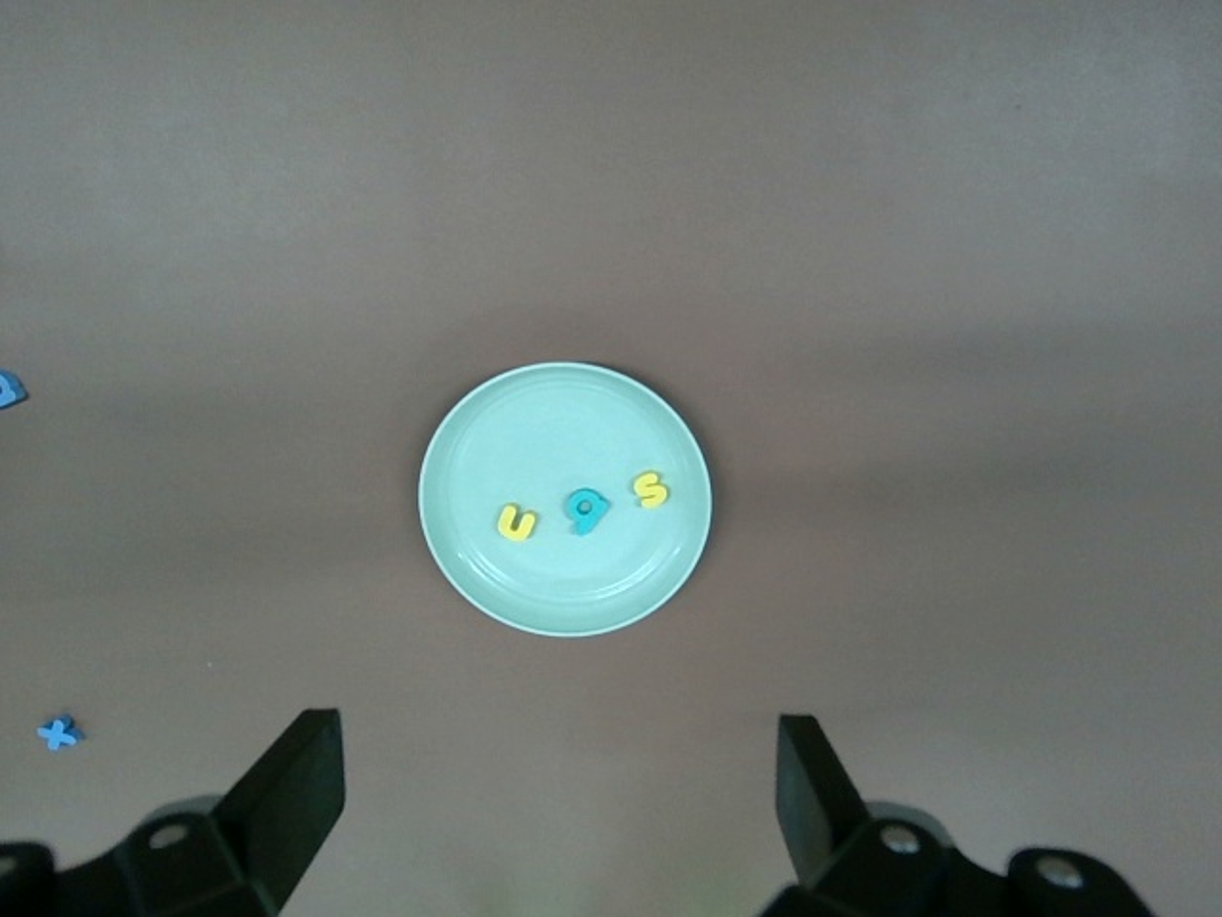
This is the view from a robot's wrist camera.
- Any idea how wide the blue plate located at <566, 491> is?
- Around 7.9in
- Report the depth value at the blue plate located at <566, 491>.
- Around 20.6in
